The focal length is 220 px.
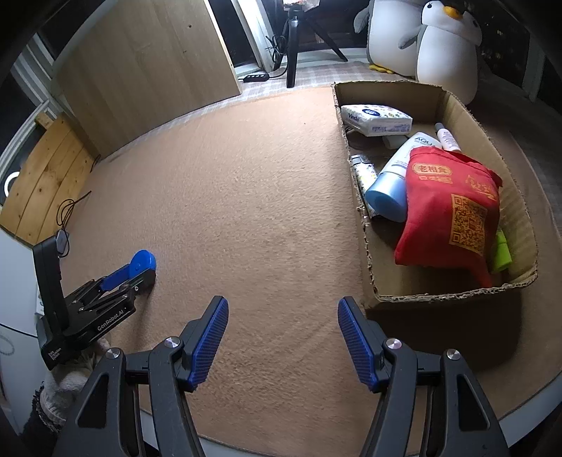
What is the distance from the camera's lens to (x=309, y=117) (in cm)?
28.7

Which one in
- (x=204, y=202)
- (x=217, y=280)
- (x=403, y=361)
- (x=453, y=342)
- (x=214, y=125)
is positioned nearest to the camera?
(x=403, y=361)

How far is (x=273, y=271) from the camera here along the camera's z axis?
0.204 meters

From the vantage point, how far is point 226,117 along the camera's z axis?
13.74 inches

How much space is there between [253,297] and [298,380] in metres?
0.087

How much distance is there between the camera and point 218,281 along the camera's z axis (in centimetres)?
21.5

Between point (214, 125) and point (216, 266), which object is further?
point (214, 125)

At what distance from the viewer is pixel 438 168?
0.417 feet

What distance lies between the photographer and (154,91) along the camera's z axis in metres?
0.364

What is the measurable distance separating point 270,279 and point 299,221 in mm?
66

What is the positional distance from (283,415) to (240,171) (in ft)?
0.925

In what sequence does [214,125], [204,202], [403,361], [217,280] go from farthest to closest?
1. [214,125]
2. [204,202]
3. [217,280]
4. [403,361]

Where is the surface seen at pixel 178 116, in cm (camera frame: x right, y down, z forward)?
(-25.9, -31.5, 43.3)

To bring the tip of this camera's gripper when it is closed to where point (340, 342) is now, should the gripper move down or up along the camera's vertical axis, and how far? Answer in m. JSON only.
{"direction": "down", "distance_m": 0.047}

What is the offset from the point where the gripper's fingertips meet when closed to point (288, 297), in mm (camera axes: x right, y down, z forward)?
(5, 14, 61)

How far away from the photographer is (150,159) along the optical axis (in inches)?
14.71

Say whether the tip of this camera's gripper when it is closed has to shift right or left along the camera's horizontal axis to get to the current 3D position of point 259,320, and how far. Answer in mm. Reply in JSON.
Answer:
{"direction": "left", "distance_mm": 21}

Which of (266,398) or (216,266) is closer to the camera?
(266,398)

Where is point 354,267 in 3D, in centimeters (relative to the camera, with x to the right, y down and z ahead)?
(6.5, 2.3, 18.5)

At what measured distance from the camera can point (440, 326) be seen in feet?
0.460

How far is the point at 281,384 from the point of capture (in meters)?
0.158

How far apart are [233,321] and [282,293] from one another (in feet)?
0.182

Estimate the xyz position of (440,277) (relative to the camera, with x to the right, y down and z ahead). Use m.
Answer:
(0.143, 0.032, 0.154)

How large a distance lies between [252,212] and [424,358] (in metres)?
0.212

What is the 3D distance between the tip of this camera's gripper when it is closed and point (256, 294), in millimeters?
75

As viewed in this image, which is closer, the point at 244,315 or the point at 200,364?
the point at 200,364

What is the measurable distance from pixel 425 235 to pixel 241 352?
17.9cm
